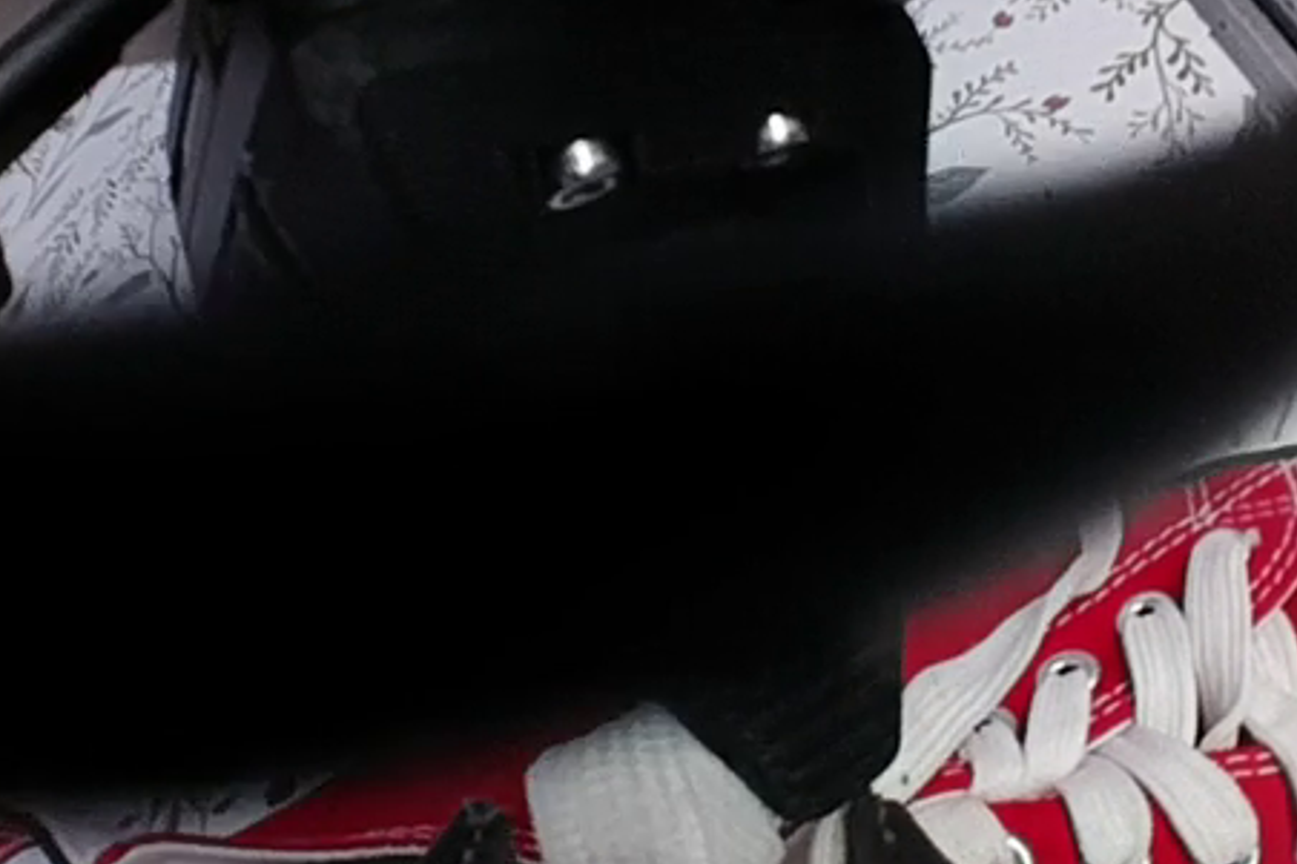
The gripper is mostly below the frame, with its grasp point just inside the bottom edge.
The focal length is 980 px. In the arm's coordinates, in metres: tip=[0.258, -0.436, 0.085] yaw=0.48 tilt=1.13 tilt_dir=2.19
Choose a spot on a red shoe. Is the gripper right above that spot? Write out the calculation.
Red shoe: pixel (1246, 733)
Spot straight below the gripper: (684, 843)
Gap right in the picture ≈ 0.069 m
Gap up in the picture ≈ 0.011 m
Picture right, in the arm's axes = (cos(yaw), sin(yaw)) = (cos(0.48), sin(0.48)) = (0.887, 0.462)
Picture up, in the arm's axes = (-sin(yaw), cos(yaw)) = (-0.462, 0.887)
Move = gap right · picture right + gap up · picture up = 0.069 · (0.887, 0.462) + 0.011 · (-0.462, 0.887) = (0.056, 0.042) m
Target = tip + move = (0.258, -0.436) + (0.056, 0.042) = (0.314, -0.394) m
Length of the move = √(0.056² + 0.042²) = 0.070 m
Lined up (within 0.02 m)? 0.070 ≥ 0.02, so no
